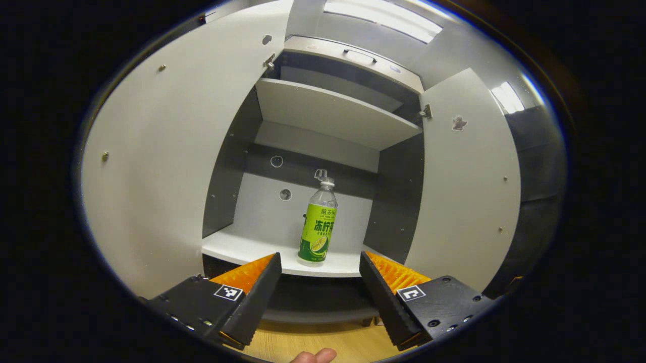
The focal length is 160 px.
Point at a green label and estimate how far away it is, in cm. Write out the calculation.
Position in the image: (321, 215)
Edges: (303, 230), (330, 236)
Apparent size = √((330 − 303)² + (236 − 230)²) = 28 px
Real size ≈ 5.3 cm
Distance = focal length × real size / apparent size = 160 × 5.3 / 28 = 30.3 cm
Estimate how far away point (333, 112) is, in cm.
41.6
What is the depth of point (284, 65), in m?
0.38
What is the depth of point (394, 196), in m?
0.46
